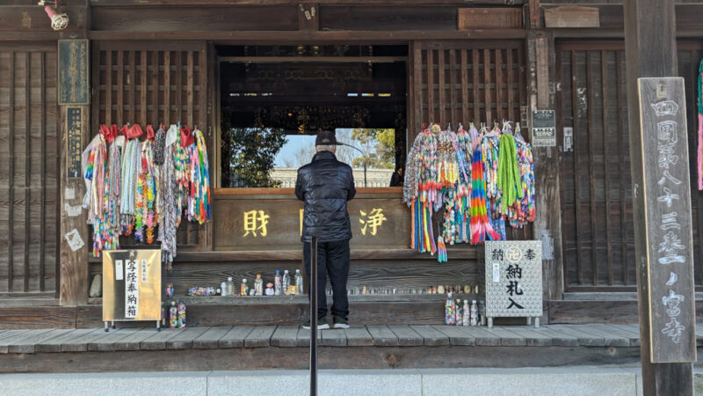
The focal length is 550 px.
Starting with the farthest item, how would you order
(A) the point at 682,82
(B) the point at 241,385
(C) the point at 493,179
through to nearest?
(C) the point at 493,179
(B) the point at 241,385
(A) the point at 682,82

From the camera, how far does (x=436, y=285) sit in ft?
19.3

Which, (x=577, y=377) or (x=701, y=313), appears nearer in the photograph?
(x=577, y=377)

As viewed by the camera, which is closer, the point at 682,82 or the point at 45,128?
the point at 682,82

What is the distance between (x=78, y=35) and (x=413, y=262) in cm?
424

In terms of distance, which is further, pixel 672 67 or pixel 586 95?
pixel 586 95

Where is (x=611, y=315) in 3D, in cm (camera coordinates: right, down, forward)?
(271, 122, 577)

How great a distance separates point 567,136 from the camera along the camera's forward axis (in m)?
6.00

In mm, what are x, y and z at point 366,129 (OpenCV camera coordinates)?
(216, -957, 7773)

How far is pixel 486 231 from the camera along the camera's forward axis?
577 centimetres

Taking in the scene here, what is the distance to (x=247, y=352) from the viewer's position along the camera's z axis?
496 centimetres

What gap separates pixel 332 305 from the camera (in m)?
5.34

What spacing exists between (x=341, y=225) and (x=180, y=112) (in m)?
2.19

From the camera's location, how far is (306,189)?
5352 millimetres

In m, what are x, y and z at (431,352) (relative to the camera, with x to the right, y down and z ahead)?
(0.73, 1.39, 4.99)

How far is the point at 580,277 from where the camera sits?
19.7ft

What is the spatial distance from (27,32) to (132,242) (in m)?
2.46

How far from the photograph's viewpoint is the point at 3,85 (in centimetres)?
589

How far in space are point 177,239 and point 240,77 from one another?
9.05 ft

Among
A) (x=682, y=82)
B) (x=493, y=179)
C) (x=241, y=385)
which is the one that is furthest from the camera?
(x=493, y=179)

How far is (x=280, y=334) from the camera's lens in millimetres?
5102

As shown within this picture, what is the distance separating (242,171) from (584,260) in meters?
4.27

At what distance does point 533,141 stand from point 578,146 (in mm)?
591
